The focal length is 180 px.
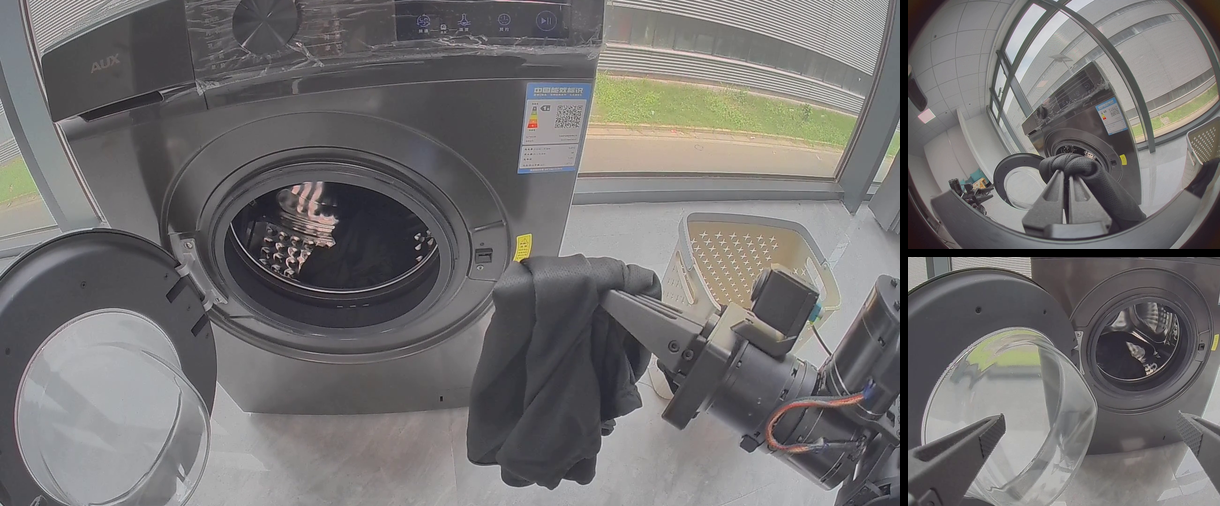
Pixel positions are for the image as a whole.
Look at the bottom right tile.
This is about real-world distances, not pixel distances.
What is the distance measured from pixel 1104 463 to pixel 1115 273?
672 millimetres

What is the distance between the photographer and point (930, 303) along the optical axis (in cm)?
15.0

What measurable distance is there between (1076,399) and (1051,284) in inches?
10.34

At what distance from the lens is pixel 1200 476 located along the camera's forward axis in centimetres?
57.5

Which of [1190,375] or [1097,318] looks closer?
[1097,318]

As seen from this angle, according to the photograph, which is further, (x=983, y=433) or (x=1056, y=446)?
(x=1056, y=446)

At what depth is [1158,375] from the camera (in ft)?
1.879

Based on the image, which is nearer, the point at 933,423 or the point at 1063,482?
the point at 933,423

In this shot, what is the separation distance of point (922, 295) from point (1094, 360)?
41.9 centimetres

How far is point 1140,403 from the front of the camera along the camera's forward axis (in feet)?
1.902

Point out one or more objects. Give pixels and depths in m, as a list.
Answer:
- open door [960,379]: 0.204 m

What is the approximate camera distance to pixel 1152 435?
671 mm

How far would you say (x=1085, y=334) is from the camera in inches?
17.99

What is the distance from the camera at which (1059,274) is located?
14.42 inches

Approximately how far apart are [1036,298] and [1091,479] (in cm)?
64.5

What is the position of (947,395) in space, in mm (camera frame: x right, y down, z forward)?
(-129, 22, 194)

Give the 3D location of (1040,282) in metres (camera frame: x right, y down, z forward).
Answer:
(-0.060, -0.226, 0.380)

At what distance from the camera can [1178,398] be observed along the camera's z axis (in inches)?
22.29
